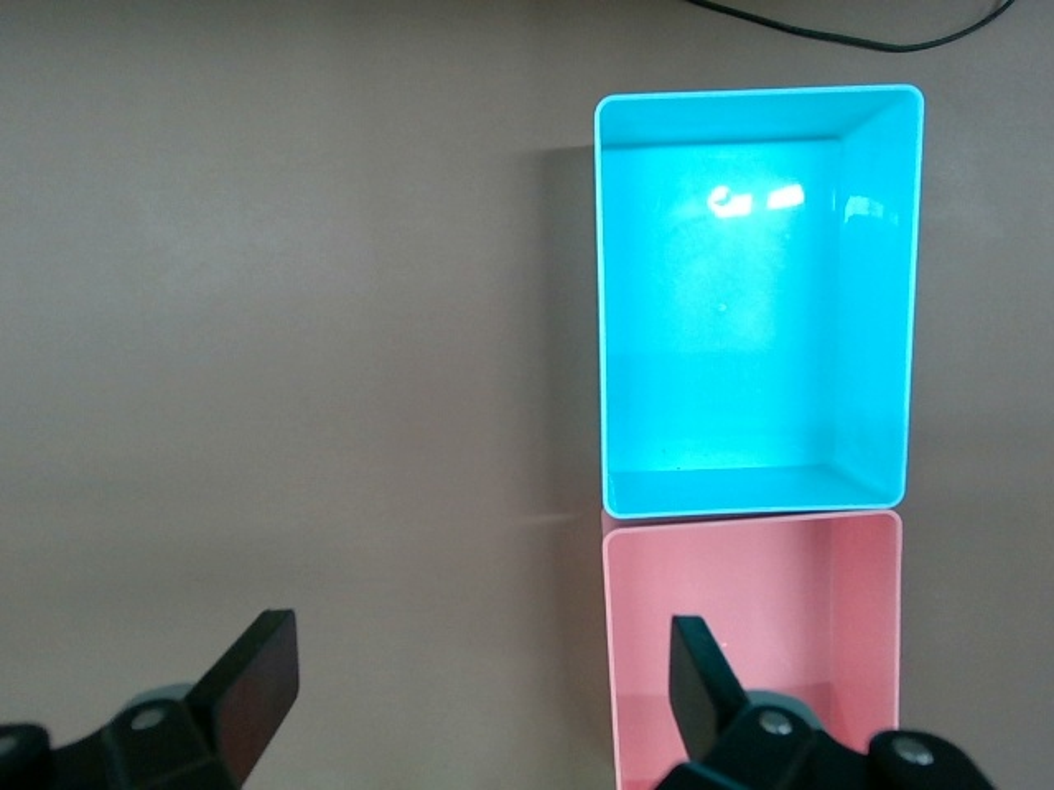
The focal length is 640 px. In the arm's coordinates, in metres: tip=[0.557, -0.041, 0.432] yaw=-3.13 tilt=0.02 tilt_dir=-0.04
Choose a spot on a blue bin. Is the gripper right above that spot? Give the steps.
Blue bin: at (756, 94)
Going straight down, the gripper lands at: (523, 407)
Offset right in the image ≈ 0.177 m
Offset up in the image ≈ 0.242 m
Image right, in the arm's axes = (cos(yaw), sin(yaw)) = (cos(-3.13), sin(-3.13)) = (-1.000, -0.012)
Image up, in the arm's axes = (-sin(yaw), cos(yaw)) = (0.012, -1.000)
Move = offset right × image right + offset up × image up = 0.177 × (-1.000, -0.012) + 0.242 × (0.012, -1.000) = (-0.174, -0.244) m
Goal = tip + move = (0.557, -0.041) + (-0.174, -0.244) = (0.383, -0.285) m
Length of the move = √((-0.174)² + (-0.244)²) = 0.300 m
Lined up (within 0.02 m)? 0.300 ≥ 0.02, so no
